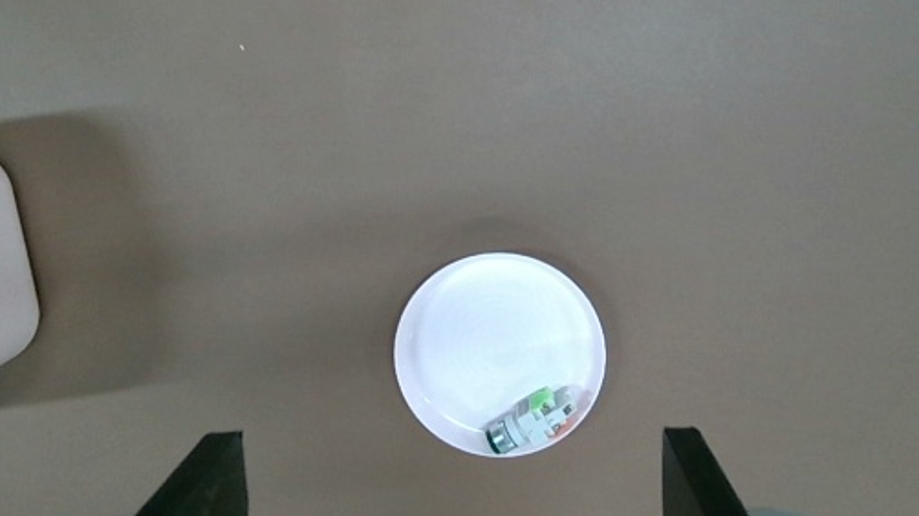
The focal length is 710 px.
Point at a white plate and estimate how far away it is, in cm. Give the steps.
Location: (498, 328)
Endpoints: (399, 385), (596, 315)
Apparent size = sqrt((596 - 399)^2 + (385 - 315)^2) = 209 px
True size ≈ 18.3 cm
Depth = focal length * true size / apparent size = 710 * 18.3 / 209 = 62.2 cm
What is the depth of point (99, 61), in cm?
61.8
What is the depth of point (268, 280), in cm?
63.3
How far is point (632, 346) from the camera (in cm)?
62.8
